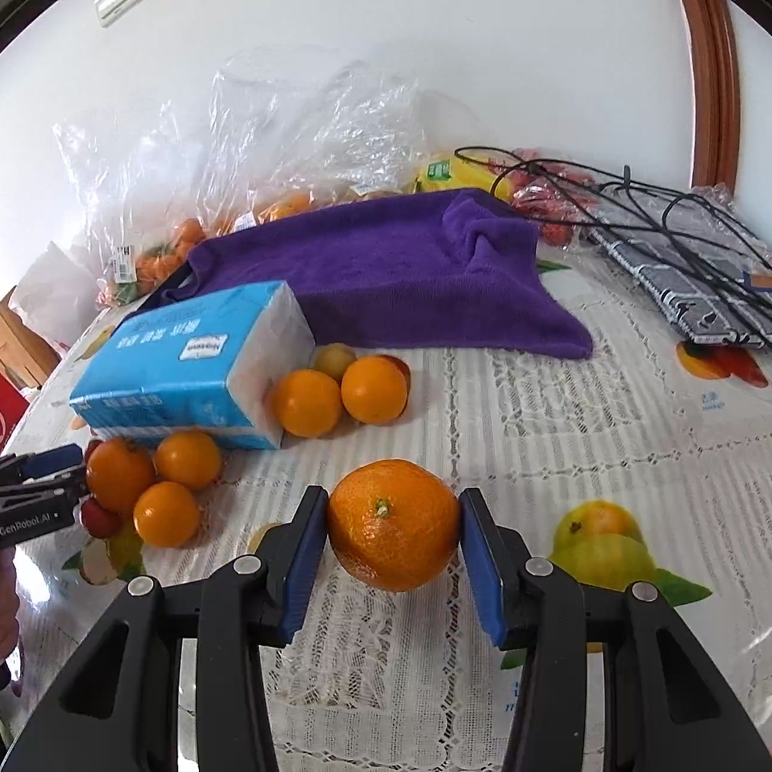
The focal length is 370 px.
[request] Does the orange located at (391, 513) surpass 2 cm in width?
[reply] yes
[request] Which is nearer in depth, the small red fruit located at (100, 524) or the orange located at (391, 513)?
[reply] the orange
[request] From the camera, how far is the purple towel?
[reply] 19.5 cm
